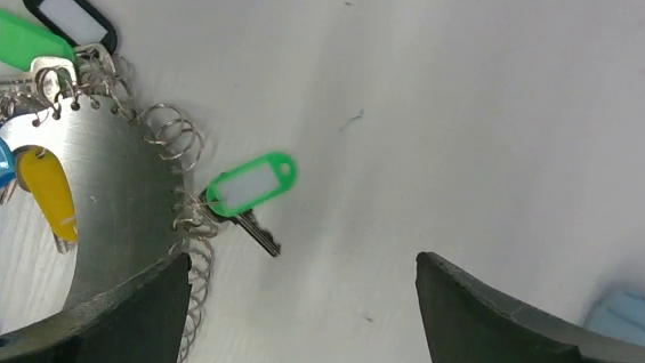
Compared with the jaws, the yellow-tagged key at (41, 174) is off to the left.
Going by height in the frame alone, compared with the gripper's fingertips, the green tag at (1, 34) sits higher.
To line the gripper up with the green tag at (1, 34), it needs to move 14.1cm to the left.
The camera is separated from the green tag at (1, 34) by 20.5cm.
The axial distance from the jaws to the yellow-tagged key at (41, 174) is 6.4cm.
